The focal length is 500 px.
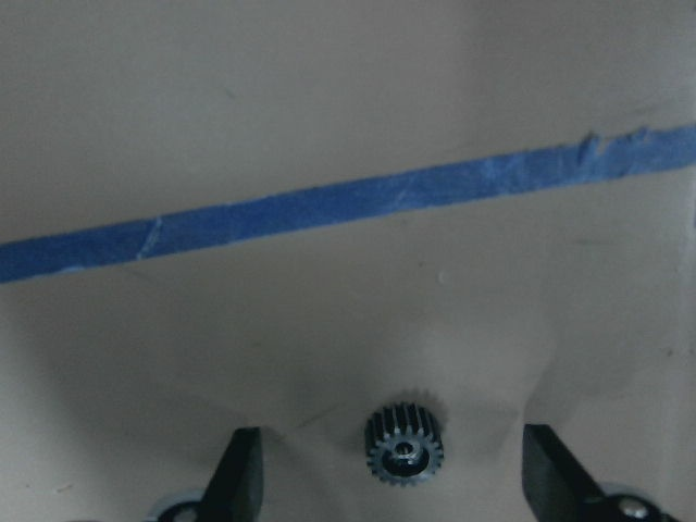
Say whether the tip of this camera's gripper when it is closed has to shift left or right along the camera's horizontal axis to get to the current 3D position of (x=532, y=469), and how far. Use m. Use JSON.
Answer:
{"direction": "right", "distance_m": 0.038}

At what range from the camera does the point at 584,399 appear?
14.6cm

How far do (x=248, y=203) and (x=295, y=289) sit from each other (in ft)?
0.08

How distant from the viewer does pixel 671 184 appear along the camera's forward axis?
0.400 ft

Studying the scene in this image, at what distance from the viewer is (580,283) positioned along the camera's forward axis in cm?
13.1

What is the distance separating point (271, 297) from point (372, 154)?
0.146 ft

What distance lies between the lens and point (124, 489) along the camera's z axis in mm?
153

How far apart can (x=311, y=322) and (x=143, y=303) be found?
0.142 feet

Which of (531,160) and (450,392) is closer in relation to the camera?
(531,160)

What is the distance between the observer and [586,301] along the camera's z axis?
134mm

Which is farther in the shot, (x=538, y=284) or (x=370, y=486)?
(x=370, y=486)

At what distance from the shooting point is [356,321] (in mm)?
133

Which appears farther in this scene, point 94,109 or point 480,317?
point 480,317

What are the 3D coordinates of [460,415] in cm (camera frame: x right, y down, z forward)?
(3.2, 4.6, 14.7)

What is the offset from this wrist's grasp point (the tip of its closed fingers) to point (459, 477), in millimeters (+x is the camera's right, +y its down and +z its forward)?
(21, 9, -4)

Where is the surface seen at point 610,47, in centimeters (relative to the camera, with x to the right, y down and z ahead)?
(5.6, -4.6, 10.9)

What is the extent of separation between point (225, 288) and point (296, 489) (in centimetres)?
7.1

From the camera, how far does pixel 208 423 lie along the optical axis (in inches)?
5.69

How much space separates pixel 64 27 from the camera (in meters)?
0.10

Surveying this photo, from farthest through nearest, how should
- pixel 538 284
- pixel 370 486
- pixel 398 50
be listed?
1. pixel 370 486
2. pixel 538 284
3. pixel 398 50

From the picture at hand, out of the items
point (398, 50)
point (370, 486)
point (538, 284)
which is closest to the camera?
point (398, 50)

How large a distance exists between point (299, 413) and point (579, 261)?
0.09 m

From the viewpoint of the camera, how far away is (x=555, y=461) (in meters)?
0.13

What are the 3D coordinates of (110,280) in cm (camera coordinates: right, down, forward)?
(-6.1, 0.5, 12.6)

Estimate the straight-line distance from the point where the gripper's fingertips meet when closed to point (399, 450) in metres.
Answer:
0.02

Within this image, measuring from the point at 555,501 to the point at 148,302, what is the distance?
0.11 metres
